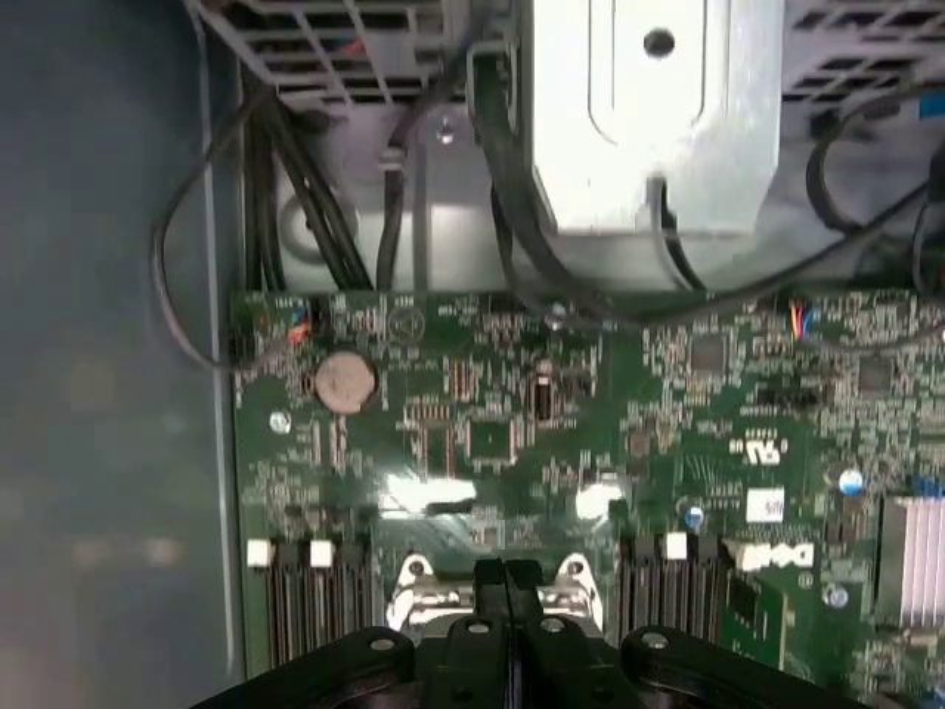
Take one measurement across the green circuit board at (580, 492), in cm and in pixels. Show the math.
True size ~ 22.8 cm
Endpoints: (236, 483), (886, 501)
Size in the image = sqrt((886 - 236)**2 + (501 - 483)**2) = 650 px
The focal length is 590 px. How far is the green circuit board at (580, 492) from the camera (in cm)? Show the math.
Depth = focal length * true size / size in the image = 590 * 22.8 / 650 = 20.7 cm
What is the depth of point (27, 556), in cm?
11.0
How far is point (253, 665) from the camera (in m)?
0.209
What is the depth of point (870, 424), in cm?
20.1
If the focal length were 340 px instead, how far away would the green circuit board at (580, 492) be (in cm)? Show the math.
Depth = focal length * true size / size in the image = 340 * 22.8 / 650 = 11.9 cm
